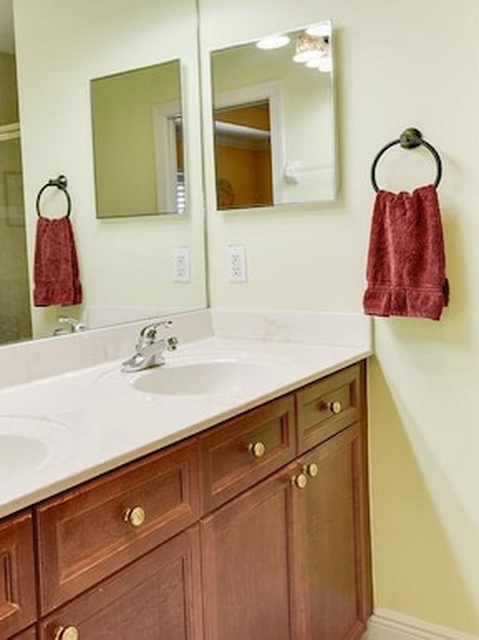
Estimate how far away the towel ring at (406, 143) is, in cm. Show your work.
Opposite edges: (370, 166), (443, 166)
Actual size ≈ 19.2 cm
Size in pixels = 443 − 370 = 73 px
Focal length ≈ 640 px
Distance = focal length × actual size / size in pixels = 640 × 19.2 / 73 = 168.3 cm
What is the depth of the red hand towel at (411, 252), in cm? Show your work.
Opposite edges: (417, 187), (410, 318)
Actual size ≈ 34.3 cm
Size in pixels = √((417 − 410)² + (318 − 187)²) = 131 px
Distance = focal length × actual size / size in pixels = 640 × 34.3 / 131 = 167.6 cm
